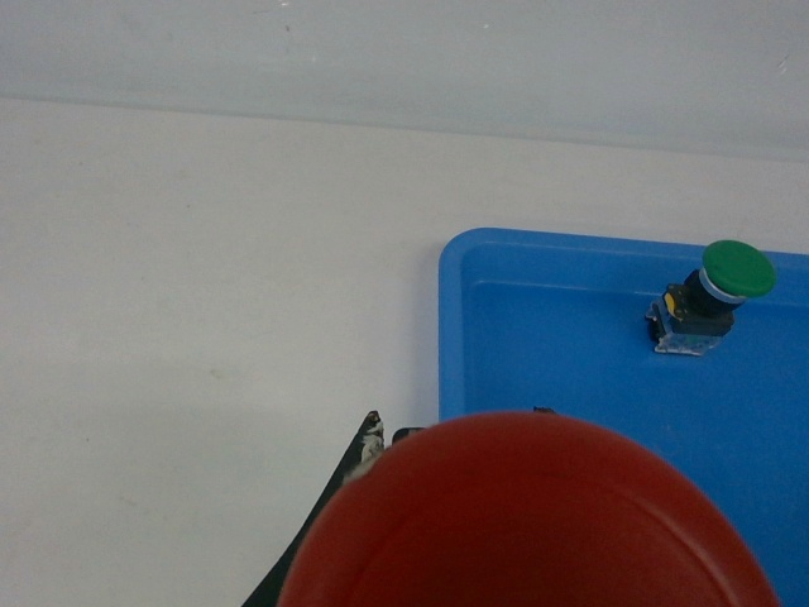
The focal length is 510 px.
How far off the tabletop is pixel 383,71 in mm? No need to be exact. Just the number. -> 30
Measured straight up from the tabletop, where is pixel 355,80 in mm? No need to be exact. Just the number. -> 20
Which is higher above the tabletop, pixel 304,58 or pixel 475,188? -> pixel 304,58
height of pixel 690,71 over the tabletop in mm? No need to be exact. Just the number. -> 55
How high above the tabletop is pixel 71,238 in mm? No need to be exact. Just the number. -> 0
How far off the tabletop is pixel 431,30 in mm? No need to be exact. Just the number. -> 66
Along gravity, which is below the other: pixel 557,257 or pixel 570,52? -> pixel 557,257
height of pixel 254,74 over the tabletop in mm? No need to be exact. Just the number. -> 18
